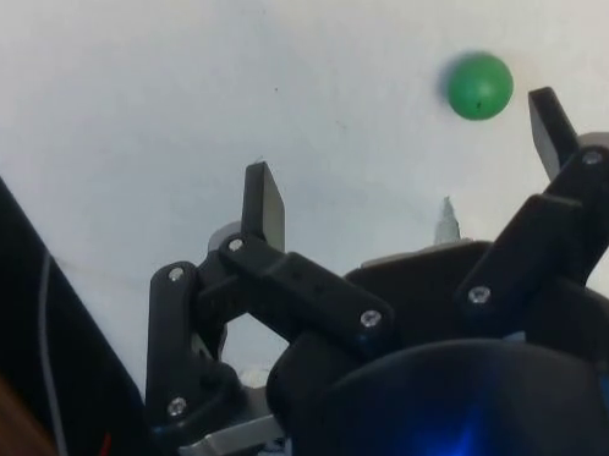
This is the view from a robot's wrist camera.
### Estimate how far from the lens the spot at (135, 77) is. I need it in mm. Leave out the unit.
558

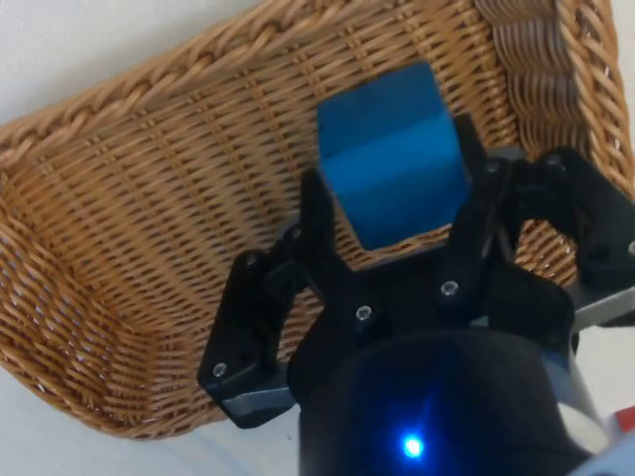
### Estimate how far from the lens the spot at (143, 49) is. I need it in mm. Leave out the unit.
260

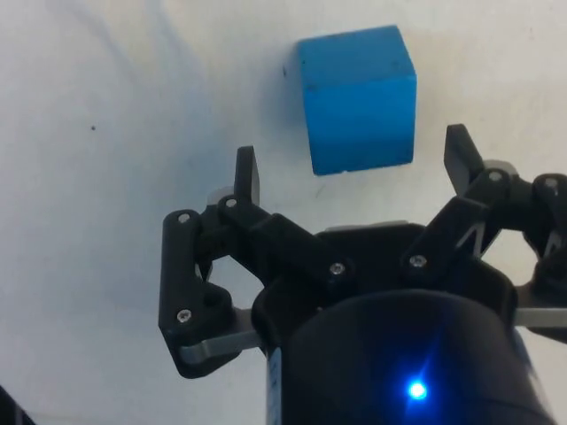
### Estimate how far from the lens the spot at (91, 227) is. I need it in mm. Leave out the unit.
356

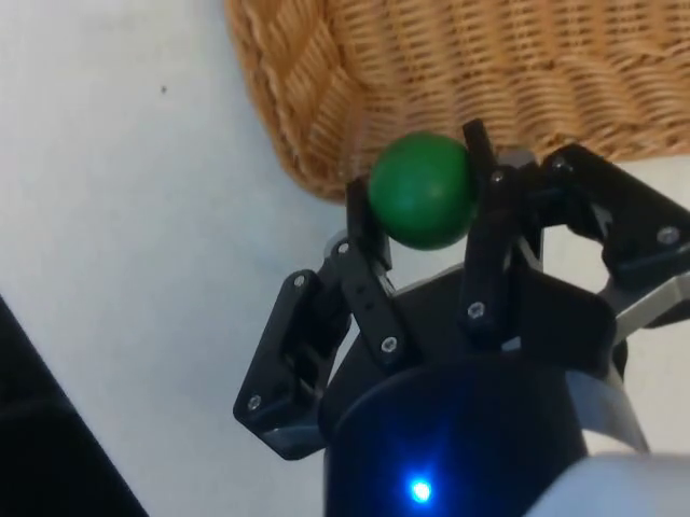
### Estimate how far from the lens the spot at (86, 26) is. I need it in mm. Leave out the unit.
334

